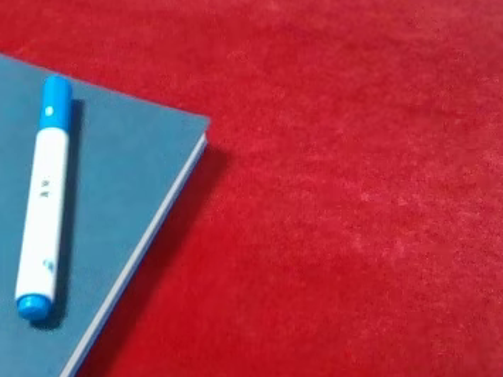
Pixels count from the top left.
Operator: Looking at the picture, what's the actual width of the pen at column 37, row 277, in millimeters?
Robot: ~16 mm
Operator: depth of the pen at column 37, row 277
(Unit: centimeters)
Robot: ~38 cm
